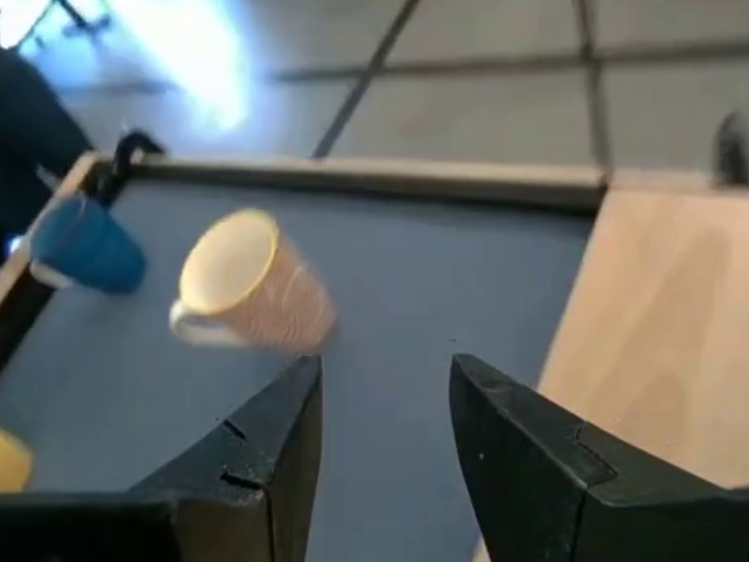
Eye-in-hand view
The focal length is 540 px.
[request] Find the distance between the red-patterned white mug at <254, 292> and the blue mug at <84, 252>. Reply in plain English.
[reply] Straight line: 241 mm.
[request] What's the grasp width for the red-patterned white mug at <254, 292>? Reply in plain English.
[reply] My estimate is 95 mm.
